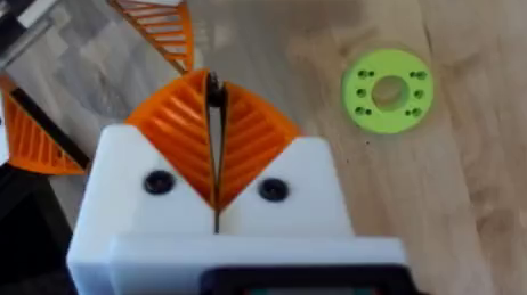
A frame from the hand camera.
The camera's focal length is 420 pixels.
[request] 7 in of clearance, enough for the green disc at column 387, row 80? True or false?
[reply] True
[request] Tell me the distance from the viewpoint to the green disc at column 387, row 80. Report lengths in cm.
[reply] About 43.0 cm
